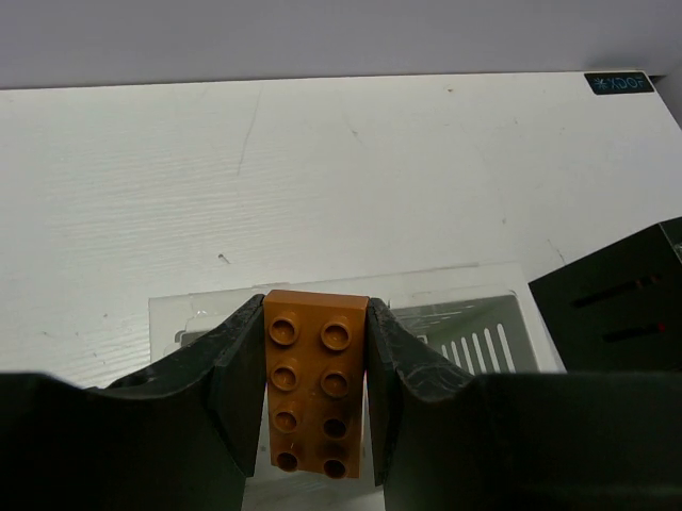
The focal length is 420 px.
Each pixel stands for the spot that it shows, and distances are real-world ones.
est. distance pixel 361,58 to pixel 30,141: 29.1 centimetres
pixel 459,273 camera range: 21.3 centimetres
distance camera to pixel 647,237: 27.3 centimetres
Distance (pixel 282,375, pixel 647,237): 26.8 centimetres
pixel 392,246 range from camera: 36.1 centimetres
